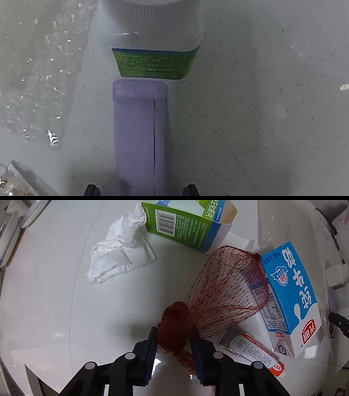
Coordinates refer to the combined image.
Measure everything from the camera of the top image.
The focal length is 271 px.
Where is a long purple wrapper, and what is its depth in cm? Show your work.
Pixel: (142, 166)
Edge pixels: (120, 182), (167, 181)
Apparent size = √((167 − 120)² + (182 − 181)²) = 47 px
Actual size ≈ 2.2 cm
Depth = focal length × actual size / apparent size = 271 × 2.2 / 47 = 12.7 cm
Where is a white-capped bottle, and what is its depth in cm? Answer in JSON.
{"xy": [153, 12], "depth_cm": 7.7}
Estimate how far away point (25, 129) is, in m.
0.135
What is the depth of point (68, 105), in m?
0.136
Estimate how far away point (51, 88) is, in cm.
13.7
